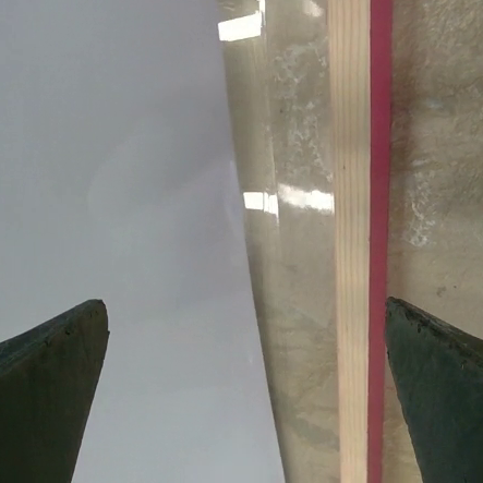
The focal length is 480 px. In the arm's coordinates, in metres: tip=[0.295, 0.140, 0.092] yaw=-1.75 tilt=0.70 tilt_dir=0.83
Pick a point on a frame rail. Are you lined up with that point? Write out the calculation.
Frame rail: pixel (351, 178)
Going straight down, the gripper lands at: (344, 228)
Offset right in the image ≈ 0.002 m
Offset up in the image ≈ 0.023 m
Image right, in the arm's axes = (cos(yaw), sin(yaw)) = (cos(-1.75), sin(-1.75)) = (-0.178, -0.984)
Image up, in the arm's axes = (-sin(yaw), cos(yaw)) = (0.984, -0.178)
Move = offset right × image right + offset up × image up = 0.002 × (-0.178, -0.984) + 0.023 × (0.984, -0.178) = (0.022, -0.006) m
Target = tip + move = (0.295, 0.140) + (0.022, -0.006) = (0.317, 0.134) m
Length of the move = √(0.022² + (-0.006)²) = 0.023 m
Lined up (within 0.02 m)? 0.023 ≥ 0.02, so no
